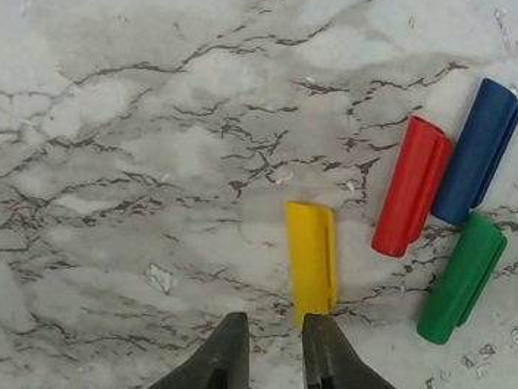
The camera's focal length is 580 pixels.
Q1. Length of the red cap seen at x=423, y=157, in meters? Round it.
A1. 0.04 meters

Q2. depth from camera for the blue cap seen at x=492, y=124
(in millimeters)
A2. 163 millimeters

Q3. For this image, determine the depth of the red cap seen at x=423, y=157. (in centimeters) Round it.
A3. 17 centimeters

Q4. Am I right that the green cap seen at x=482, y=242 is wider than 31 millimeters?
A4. no

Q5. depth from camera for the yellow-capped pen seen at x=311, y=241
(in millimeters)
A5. 183 millimeters

